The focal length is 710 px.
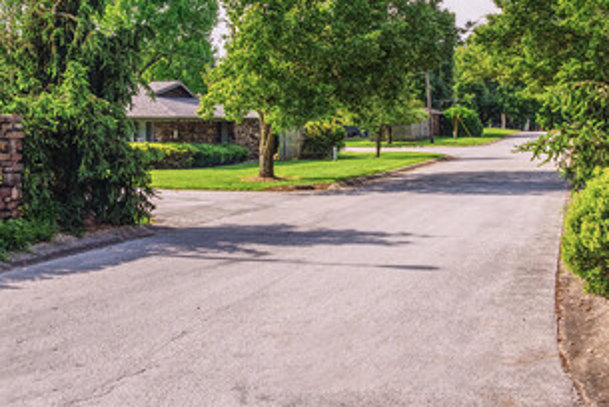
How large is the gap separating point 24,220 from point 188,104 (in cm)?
2784

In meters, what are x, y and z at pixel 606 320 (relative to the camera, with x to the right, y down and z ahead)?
(2.63, 1.01, 6.25)

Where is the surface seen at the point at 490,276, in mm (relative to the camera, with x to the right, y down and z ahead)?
(2230, 858, 8602)

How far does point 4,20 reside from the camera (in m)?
12.3

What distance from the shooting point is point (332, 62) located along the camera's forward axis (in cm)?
2216

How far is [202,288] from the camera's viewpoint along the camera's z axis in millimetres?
8026

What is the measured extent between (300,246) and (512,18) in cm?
1250

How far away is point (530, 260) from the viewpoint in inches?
379

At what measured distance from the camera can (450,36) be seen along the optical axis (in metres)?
25.9

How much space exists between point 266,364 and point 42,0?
9.35 metres

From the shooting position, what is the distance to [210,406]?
14.9 feet

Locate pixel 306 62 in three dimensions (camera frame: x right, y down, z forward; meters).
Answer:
(0.06, -4.45, 22.13)

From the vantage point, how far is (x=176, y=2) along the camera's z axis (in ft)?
155

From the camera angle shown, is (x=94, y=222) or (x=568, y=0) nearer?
(x=94, y=222)

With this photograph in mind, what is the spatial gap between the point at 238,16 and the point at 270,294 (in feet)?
54.3

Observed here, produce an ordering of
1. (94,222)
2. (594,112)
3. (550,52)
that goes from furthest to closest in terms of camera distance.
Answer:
(550,52) → (94,222) → (594,112)

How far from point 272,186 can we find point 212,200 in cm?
439

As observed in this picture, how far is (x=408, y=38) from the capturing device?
78.3 feet

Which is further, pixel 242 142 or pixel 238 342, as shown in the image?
pixel 242 142

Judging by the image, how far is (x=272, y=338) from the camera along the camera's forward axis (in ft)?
19.8

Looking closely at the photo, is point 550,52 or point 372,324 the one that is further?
point 550,52

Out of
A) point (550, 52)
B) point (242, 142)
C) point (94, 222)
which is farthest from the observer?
point (242, 142)

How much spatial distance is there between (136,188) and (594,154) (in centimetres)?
802
